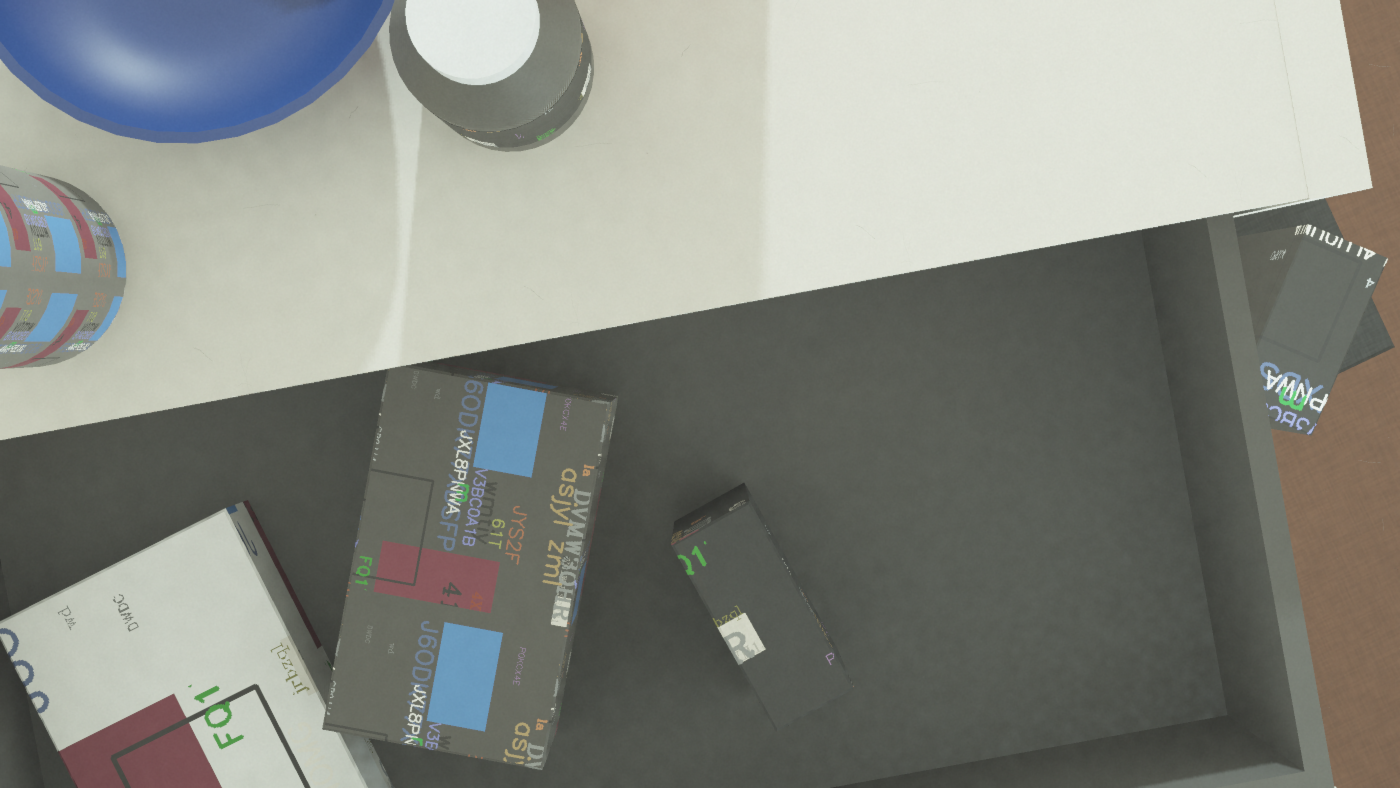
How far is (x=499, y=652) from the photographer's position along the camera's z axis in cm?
67.5

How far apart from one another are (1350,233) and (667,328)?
50.27 inches

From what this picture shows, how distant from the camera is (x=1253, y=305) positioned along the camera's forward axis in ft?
3.410

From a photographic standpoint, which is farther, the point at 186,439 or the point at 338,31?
the point at 186,439

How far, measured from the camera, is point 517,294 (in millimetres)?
602

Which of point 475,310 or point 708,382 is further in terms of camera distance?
point 708,382

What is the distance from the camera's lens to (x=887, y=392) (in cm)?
74.1

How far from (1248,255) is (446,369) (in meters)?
0.540

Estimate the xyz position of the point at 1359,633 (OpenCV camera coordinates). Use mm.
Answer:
(575, 209, 1884)

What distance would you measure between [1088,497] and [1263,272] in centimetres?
34.9

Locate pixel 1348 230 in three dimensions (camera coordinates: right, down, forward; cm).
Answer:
(56.3, -14.2, 187.4)

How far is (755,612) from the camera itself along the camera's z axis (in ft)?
2.169

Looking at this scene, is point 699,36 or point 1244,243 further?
point 1244,243

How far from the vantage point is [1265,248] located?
106.3 cm

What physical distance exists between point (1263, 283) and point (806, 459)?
0.386 metres

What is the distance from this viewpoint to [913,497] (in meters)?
0.742

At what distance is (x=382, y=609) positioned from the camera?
0.675 metres

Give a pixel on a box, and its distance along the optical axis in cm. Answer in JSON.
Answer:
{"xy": [470, 562], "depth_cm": 67.4}
